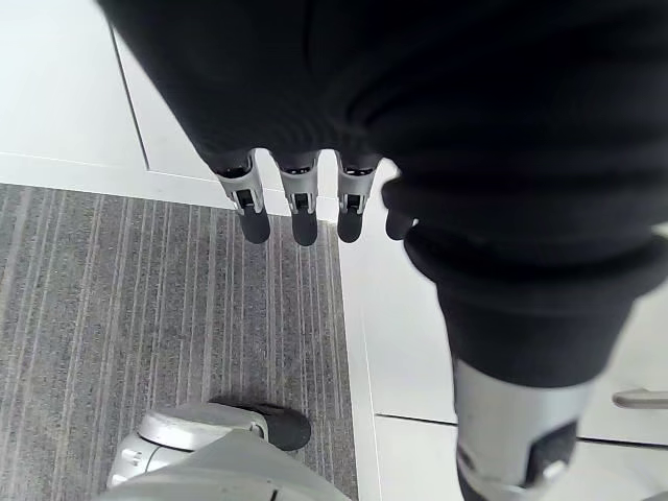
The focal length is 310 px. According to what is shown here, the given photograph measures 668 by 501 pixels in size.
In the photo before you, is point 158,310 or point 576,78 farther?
point 158,310

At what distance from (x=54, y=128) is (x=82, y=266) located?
0.677ft

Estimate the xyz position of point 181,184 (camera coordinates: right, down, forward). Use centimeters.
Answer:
(-29.3, -13.5, 56.8)

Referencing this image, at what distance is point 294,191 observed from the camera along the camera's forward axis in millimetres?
179

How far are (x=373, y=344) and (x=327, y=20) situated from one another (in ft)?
1.84

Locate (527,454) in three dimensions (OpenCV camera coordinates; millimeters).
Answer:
(47, 51, 82)

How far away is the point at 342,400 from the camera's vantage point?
1.891ft

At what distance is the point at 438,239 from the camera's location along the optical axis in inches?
2.70

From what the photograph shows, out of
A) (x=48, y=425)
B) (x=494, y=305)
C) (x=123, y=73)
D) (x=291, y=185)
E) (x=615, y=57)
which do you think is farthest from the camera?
(x=48, y=425)

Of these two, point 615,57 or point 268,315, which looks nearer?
point 615,57

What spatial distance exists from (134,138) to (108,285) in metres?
0.23

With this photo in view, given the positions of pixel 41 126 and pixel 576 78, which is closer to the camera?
pixel 576 78

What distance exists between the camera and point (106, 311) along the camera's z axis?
1.613ft

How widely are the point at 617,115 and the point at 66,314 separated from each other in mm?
634

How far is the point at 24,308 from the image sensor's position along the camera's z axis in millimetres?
458

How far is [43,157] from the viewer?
521mm

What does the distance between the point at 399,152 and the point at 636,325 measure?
0.21 m

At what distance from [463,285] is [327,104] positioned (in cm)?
4.5

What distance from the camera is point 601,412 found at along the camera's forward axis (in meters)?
0.20

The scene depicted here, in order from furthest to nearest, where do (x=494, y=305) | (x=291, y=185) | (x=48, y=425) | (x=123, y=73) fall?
(x=48, y=425) → (x=123, y=73) → (x=291, y=185) → (x=494, y=305)

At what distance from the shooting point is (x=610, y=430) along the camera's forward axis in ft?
0.64

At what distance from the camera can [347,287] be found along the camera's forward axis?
63.3 cm

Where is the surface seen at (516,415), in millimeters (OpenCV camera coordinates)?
(40, 37, 75)
